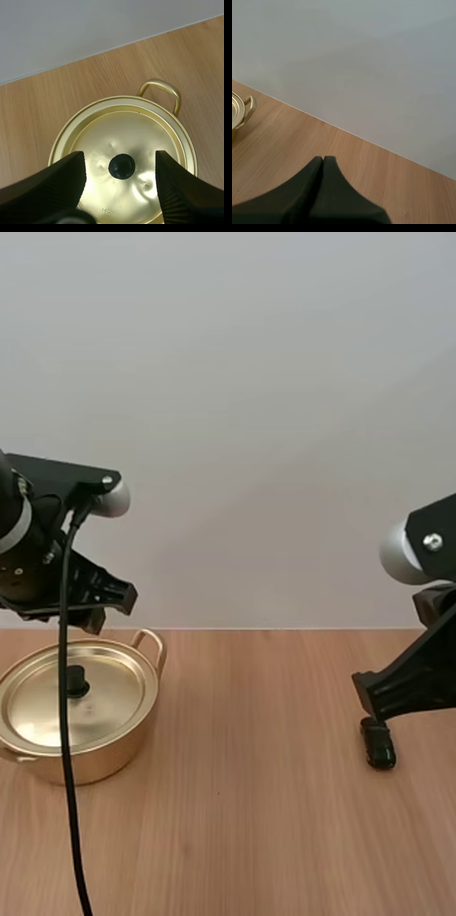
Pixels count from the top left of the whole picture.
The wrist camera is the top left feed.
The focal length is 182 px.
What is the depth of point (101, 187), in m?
0.20
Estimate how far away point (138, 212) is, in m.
0.19
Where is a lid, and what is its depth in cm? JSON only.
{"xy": [127, 133], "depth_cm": 21.3}
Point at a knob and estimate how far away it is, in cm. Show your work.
Pixel: (121, 166)
Edges: (112, 176), (131, 157)
Apparent size = √((131 - 112)² + (176 - 157)²) = 27 px
Actual size ≈ 2.7 cm
Distance = focal length × actual size / apparent size = 182 × 2.7 / 27 = 18.2 cm
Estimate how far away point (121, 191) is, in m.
0.20
